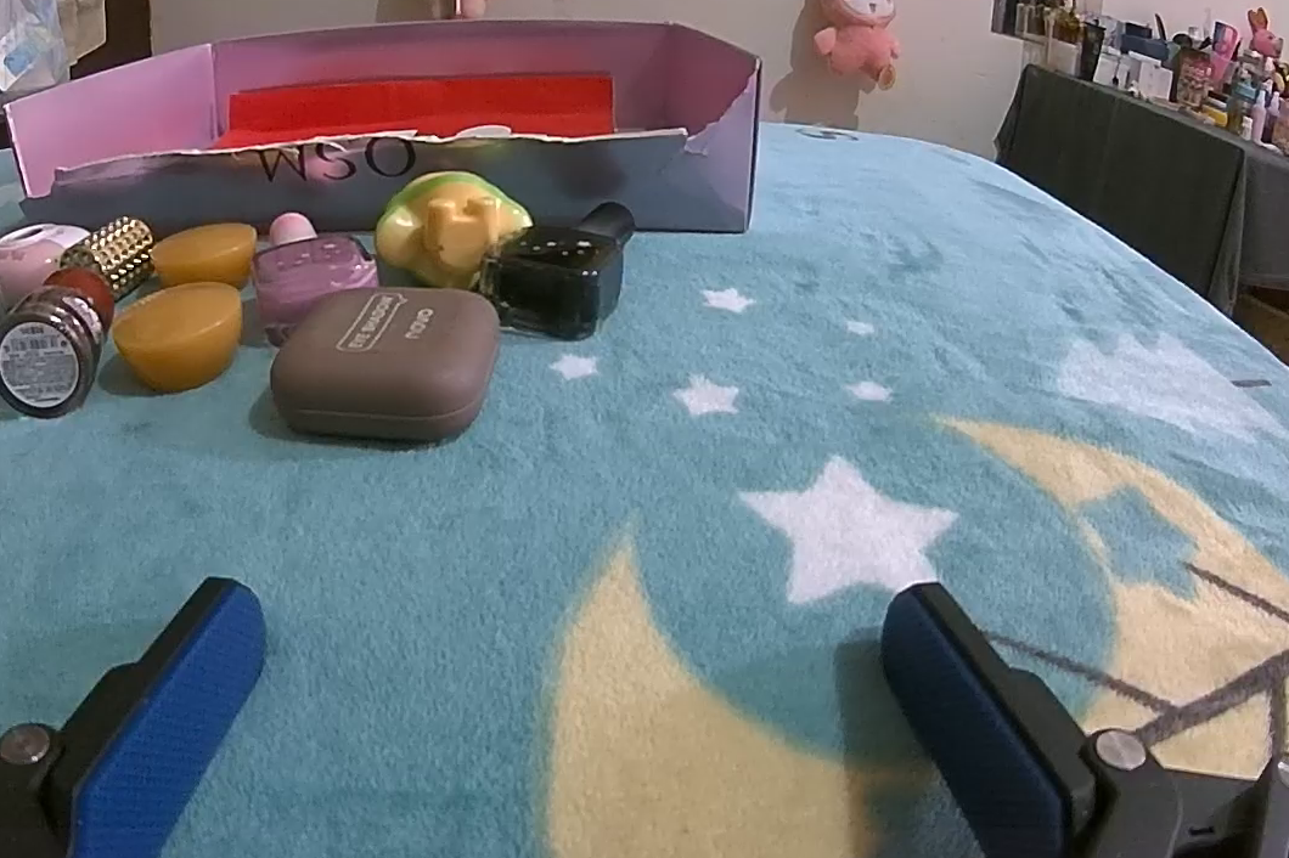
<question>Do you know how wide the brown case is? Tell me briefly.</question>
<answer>4.8 cm wide.</answer>
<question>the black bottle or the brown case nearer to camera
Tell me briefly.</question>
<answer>It looks like the brown case is nearer.</answer>
